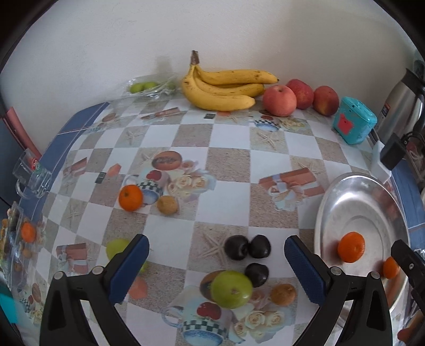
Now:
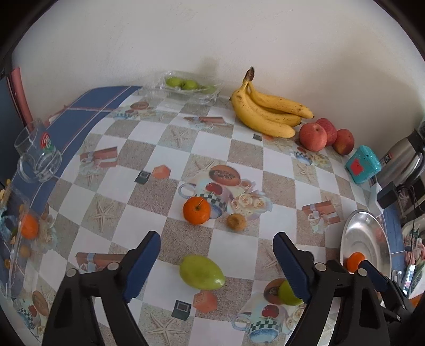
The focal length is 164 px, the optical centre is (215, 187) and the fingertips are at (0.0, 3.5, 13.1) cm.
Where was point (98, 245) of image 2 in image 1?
[68, 238]
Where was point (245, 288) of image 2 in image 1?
[176, 278]
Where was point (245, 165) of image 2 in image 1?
[189, 146]
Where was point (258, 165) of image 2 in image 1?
[203, 143]
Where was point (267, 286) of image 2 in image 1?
[204, 279]
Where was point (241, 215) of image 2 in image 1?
[172, 197]
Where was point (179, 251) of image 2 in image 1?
[119, 237]
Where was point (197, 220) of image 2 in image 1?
[128, 206]
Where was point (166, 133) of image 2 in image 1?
[122, 136]
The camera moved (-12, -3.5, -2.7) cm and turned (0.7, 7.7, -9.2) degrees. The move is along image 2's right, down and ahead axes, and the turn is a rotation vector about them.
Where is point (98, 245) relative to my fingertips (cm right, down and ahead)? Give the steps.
Match in image 1: (68, 238)
Lens distortion: too large to triangulate
Depth by eye ~ 17.5 cm
Right of the camera ~ -16.4 cm
Down from the camera ~ 8.1 cm
Offset = (right, down, depth) - fingertips = (-16.4, 8.1, 17.5) - (0.0, 3.5, 13.1) = (-16.4, 4.6, 4.4) cm
Would the fingertips close on that exact spot? no
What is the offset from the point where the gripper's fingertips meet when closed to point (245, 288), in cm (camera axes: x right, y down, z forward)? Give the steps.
Match in image 1: (176, 278)
Lens distortion: too large to triangulate
Depth by eye ~ 18.0 cm
Right of the camera ~ 3.9 cm
Down from the camera ~ 13.0 cm
Offset = (right, down, depth) - fingertips = (3.9, 13.0, 18.0) - (0.0, 3.5, 13.1) = (3.9, 9.5, 4.9) cm
Would the fingertips close on that exact spot? no
